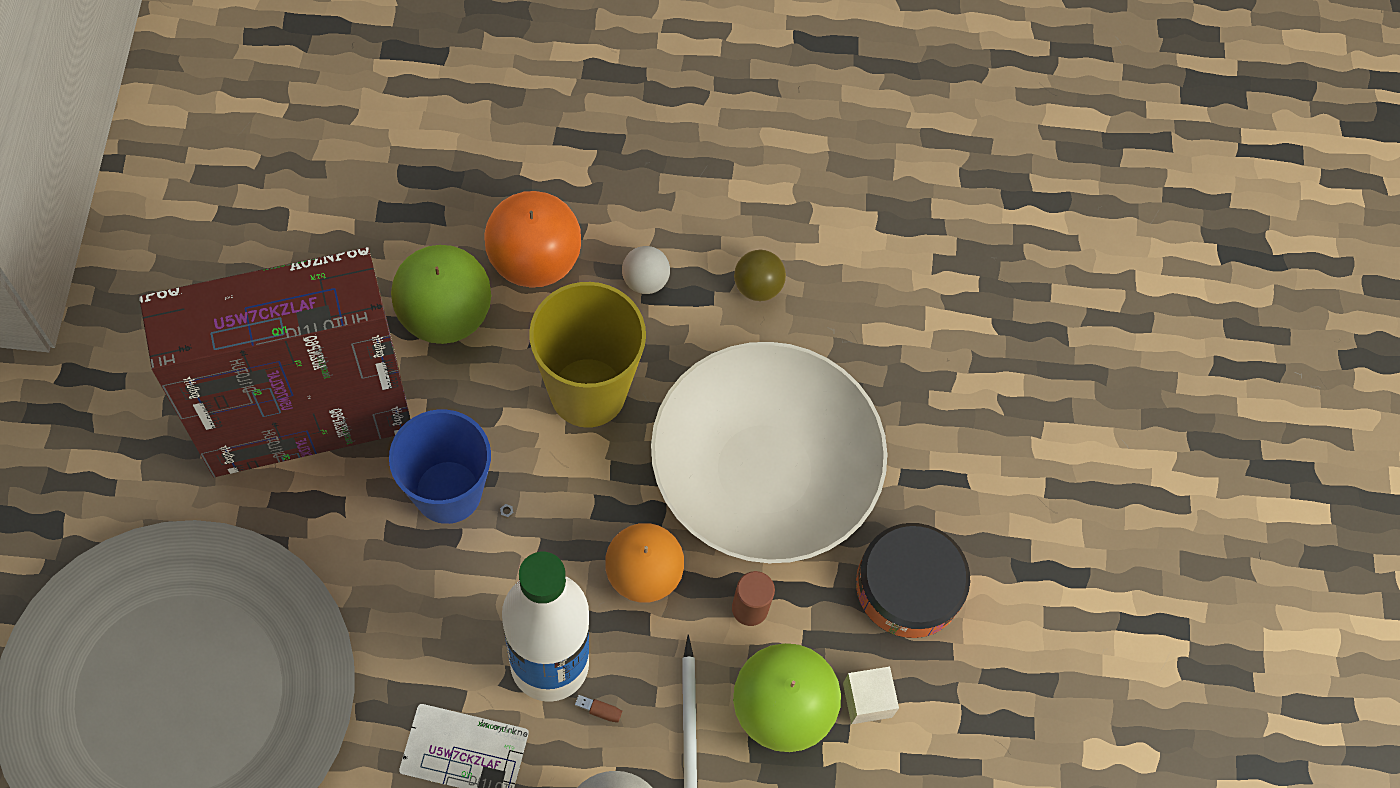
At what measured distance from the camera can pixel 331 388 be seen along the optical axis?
1300 millimetres

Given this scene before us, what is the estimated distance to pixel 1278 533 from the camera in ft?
4.675

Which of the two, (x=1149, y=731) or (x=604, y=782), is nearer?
(x=604, y=782)

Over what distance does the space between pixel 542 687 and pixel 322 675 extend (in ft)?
0.555

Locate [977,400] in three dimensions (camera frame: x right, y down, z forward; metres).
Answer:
(0.228, 0.005, 1.455)

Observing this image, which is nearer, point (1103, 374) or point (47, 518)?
point (47, 518)

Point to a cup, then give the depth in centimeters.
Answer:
(441, 464), 140.3 centimeters

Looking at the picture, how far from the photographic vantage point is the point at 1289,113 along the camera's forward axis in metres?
1.582

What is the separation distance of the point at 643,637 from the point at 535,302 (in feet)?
0.979

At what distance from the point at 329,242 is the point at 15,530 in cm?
33.8

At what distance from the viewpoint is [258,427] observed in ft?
4.358

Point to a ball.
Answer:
(760, 275)

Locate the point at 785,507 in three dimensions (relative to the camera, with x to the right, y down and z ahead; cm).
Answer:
(6.8, 9.0, 140.5)

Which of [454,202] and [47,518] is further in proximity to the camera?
[454,202]

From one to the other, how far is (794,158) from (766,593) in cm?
41.2

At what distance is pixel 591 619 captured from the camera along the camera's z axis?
1365 millimetres

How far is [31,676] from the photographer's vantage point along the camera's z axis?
51.60 inches

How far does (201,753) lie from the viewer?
4.281ft

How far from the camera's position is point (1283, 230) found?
1.535m
